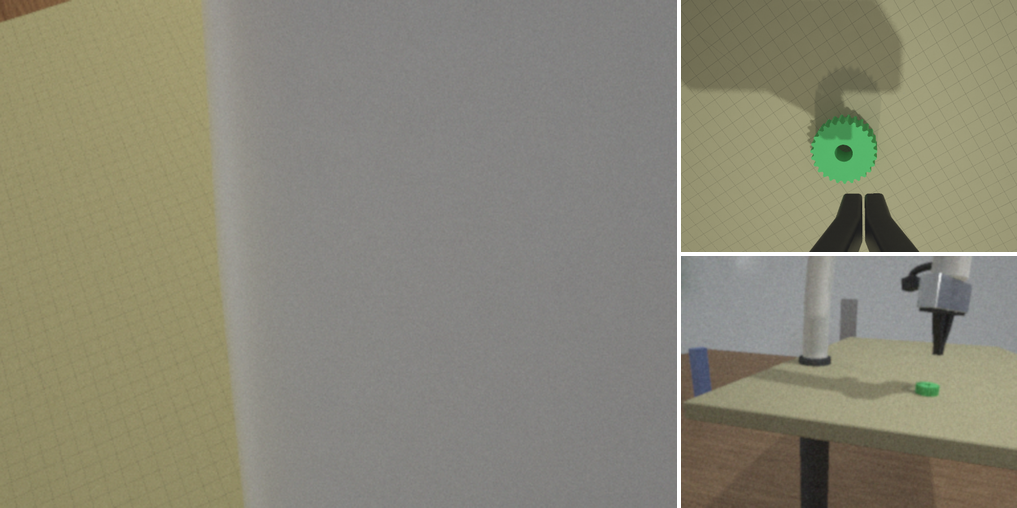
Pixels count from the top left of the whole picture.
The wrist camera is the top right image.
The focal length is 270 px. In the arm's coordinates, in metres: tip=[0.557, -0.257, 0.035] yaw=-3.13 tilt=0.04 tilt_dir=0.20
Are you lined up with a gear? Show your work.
Gear: pixel (839, 159)
Spot straight below the gripper: (866, 159)
Gap right in the image ~ -0.018 m
Gap up in the image ~ -0.001 m
Image right, in the arm's axes = (cos(yaw), sin(yaw)) = (cos(-3.13), sin(-3.13)) = (-1.000, -0.012)
Image up, in the arm's axes = (-sin(yaw), cos(yaw)) = (0.012, -1.000)
Move = gap right * image right + gap up * image up = -0.018 * (-1.000, -0.012) + (-0.001) * (0.012, -1.000) = (0.018, 0.001) m
Goal = tip + move = (0.557, -0.257) + (0.018, 0.001) = (0.575, -0.256) m
Distance to move = sqrt(0.018**2 + 0.001**2) = 0.018 m
Lined up (within 0.02 m)? 0.018 < 0.02, so yes
